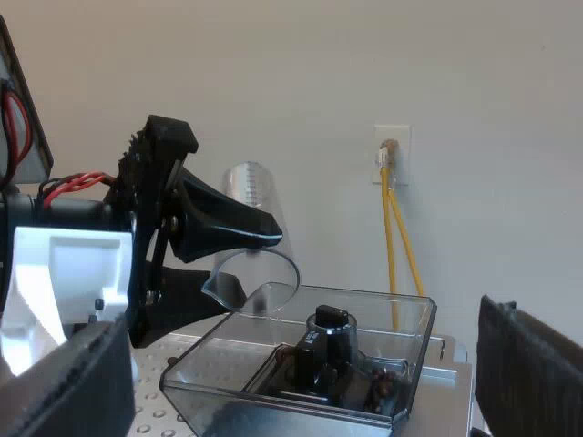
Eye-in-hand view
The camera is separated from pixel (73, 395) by 3.1 in.
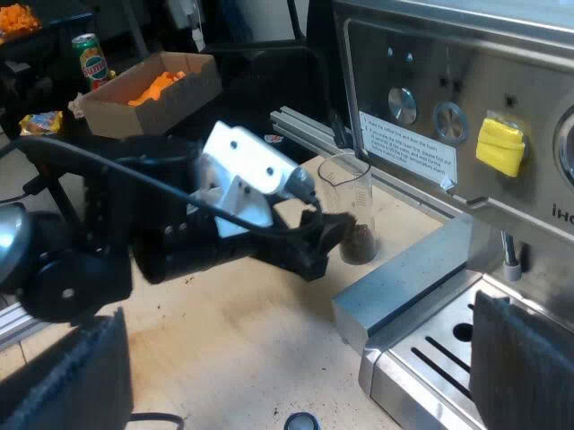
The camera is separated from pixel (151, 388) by 20.2 in.
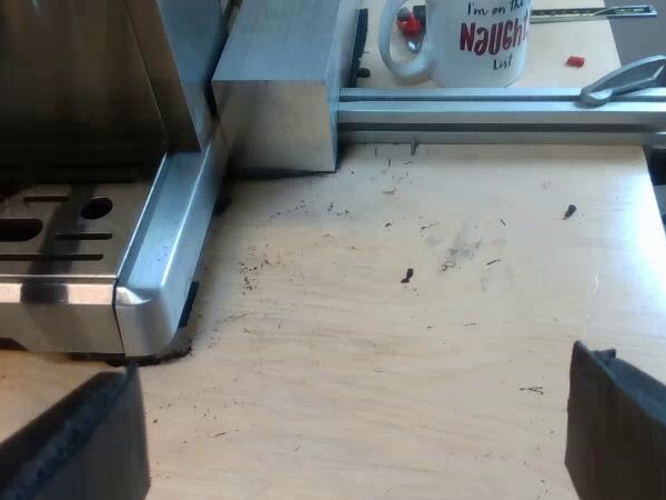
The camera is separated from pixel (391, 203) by 18.4 in.
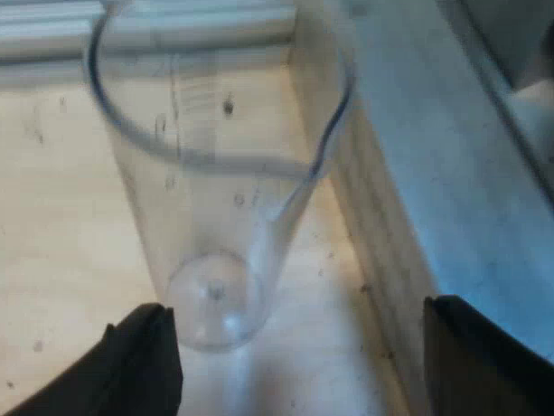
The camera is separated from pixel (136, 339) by 3.8 in.
